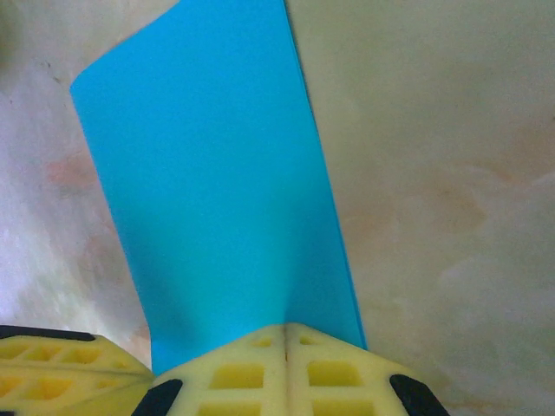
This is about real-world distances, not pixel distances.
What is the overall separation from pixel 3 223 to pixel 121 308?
0.186 meters

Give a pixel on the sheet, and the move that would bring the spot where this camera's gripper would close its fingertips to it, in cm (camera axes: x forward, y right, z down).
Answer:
(218, 191), offset (0.2, -1.9, -4.1)

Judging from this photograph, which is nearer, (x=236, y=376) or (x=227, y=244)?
(x=236, y=376)

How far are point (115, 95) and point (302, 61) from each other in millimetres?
76

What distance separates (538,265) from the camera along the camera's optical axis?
0.175 feet

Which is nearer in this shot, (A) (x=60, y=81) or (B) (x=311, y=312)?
(B) (x=311, y=312)

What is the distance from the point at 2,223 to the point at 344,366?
32.1 centimetres

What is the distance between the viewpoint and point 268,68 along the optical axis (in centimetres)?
7.3

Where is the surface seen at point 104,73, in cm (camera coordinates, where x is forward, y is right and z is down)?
(11.5, -6.0, -4.6)

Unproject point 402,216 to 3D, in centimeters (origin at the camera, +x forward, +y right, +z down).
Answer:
(6.5, 2.4, 0.1)

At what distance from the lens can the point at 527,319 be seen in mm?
56

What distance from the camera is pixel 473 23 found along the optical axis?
5.0 cm

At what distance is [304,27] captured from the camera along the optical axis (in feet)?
0.218

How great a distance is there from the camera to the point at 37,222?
0.703 ft

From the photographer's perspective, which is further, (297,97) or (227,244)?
(227,244)

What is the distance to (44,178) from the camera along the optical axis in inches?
7.21

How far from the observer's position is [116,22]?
104 mm

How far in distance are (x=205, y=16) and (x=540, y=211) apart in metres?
0.080
